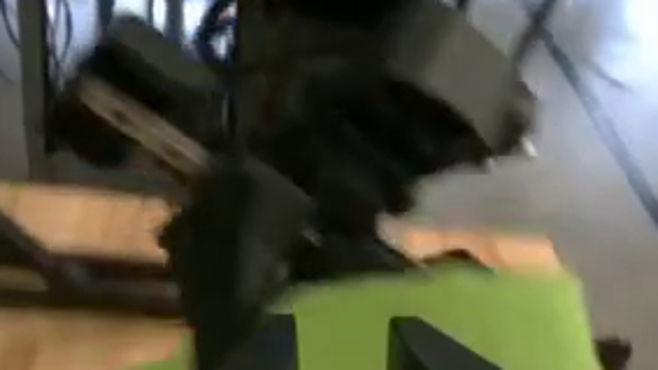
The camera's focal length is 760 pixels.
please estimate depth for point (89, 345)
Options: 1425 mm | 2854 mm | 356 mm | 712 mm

712 mm

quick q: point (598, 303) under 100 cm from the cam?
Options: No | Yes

No

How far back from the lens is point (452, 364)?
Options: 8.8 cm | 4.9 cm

8.8 cm

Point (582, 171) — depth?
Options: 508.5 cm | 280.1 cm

280.1 cm

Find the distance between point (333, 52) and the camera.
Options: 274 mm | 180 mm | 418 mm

274 mm

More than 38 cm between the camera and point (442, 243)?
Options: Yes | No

Yes

